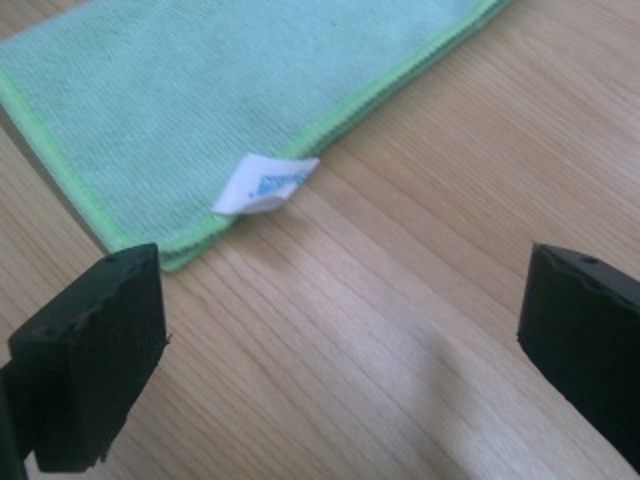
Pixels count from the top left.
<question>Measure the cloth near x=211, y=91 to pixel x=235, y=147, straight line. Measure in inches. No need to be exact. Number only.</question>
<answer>1</answer>
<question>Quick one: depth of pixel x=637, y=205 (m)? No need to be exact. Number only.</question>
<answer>0.16</answer>
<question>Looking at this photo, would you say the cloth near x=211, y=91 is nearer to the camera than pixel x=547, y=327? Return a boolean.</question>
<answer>False</answer>
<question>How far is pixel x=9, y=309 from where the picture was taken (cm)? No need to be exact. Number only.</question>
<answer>13</answer>
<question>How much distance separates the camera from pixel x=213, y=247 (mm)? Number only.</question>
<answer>144</answer>
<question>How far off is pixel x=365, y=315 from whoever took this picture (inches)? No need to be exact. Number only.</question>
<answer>5</answer>
